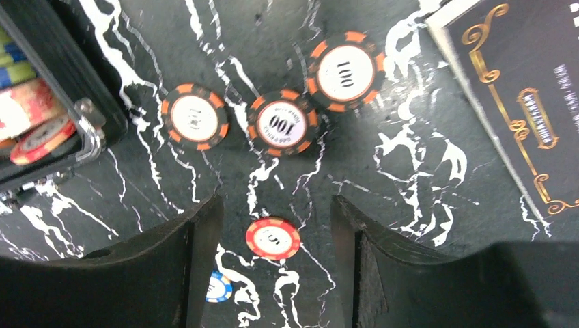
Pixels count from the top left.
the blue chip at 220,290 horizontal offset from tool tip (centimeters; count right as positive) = -5.1
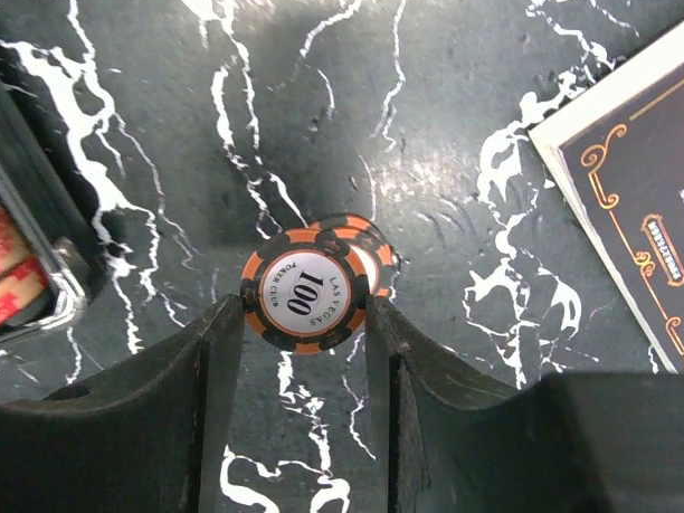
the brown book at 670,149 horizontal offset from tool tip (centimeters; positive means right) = 12.9
